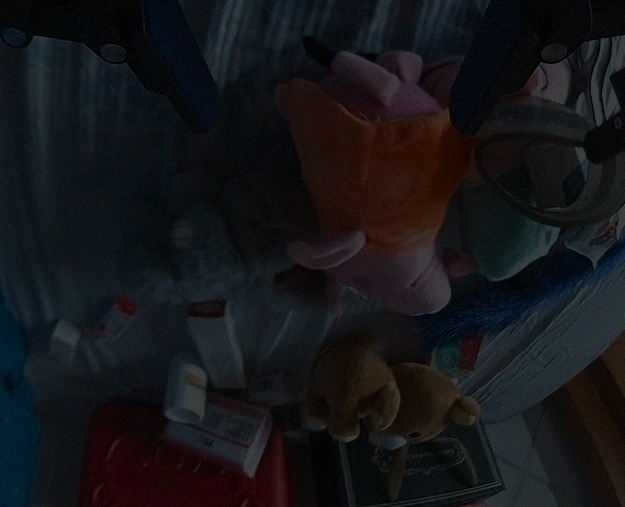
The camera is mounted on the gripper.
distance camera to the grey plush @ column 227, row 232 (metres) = 0.237
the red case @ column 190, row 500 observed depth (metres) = 0.373
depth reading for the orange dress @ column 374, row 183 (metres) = 0.185
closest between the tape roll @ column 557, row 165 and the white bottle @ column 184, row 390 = tape roll
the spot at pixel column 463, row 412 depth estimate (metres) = 0.368
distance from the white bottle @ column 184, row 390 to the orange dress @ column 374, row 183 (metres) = 0.308
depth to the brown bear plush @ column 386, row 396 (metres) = 0.354
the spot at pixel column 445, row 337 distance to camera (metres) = 0.389
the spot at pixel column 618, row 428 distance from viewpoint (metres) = 0.551
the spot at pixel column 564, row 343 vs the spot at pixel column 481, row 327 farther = spot at pixel column 564, row 343
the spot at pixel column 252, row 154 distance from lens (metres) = 0.264
